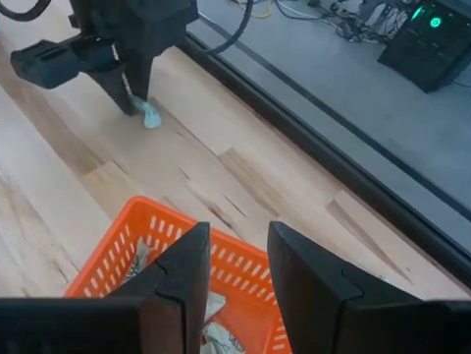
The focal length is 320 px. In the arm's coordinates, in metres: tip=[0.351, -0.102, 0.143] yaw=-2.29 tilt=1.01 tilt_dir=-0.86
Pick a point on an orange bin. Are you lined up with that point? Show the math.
Orange bin: pixel (250, 318)
Going straight down, the gripper lands at: (176, 331)
Gap right in the image ≈ 0.057 m
Gap up in the image ≈ 0.012 m
Image right, in the arm's axes = (cos(yaw), sin(yaw)) = (cos(-2.29), sin(-2.29)) = (-0.659, -0.752)
Image up, in the arm's axes = (-sin(yaw), cos(yaw)) = (0.752, -0.659)
Move = gap right * image right + gap up * image up = 0.057 * (-0.659, -0.752) + 0.012 * (0.752, -0.659) = (-0.029, -0.051) m
New position = tip + move = (0.351, -0.102) + (-0.029, -0.051) = (0.322, -0.153) m
Distance to move = sqrt((-0.029)^2 + (-0.051)^2) = 0.059 m
Lined up (within 0.02 m)? 0.059 >= 0.02, so no
